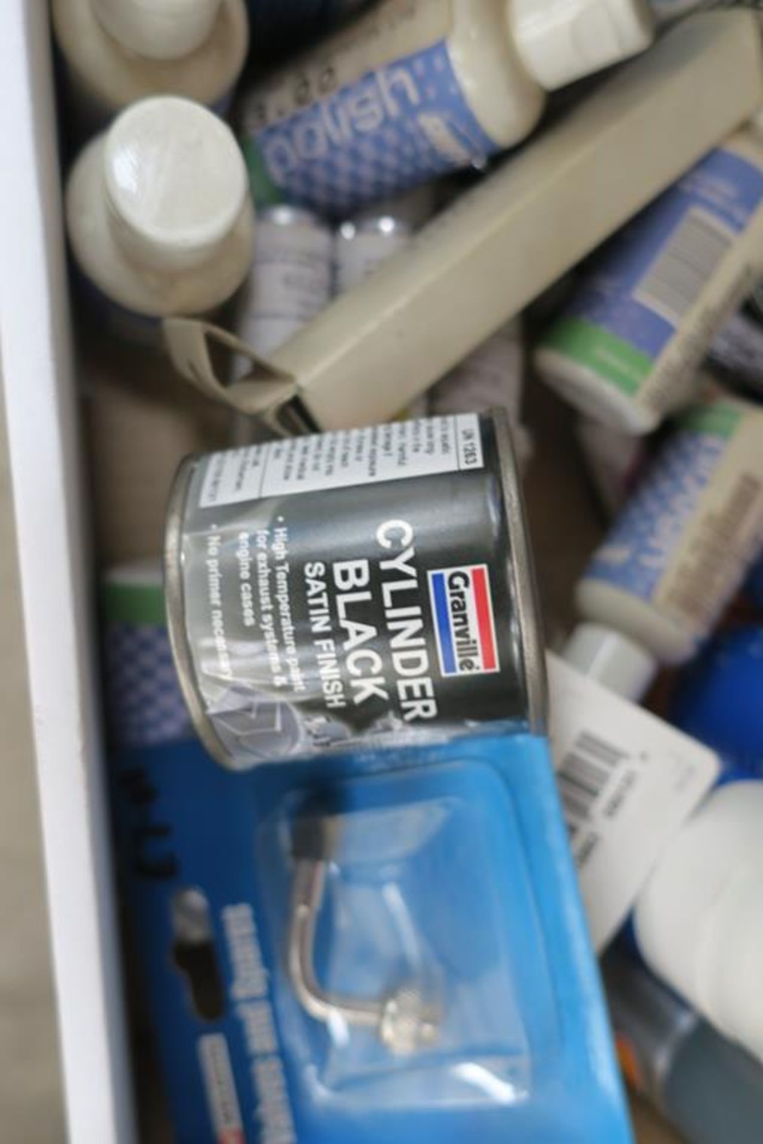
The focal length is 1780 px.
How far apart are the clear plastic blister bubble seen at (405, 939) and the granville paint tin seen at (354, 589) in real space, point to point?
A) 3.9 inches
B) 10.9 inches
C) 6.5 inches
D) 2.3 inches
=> A)
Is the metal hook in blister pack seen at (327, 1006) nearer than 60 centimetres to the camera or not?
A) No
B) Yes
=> B)
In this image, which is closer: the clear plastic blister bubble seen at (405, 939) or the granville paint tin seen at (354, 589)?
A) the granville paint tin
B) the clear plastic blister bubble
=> A)
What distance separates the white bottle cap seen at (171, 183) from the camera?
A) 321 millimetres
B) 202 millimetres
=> A)
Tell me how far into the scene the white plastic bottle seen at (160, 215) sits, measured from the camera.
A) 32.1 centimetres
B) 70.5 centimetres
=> A)
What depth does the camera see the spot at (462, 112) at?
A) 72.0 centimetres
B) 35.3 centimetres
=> B)
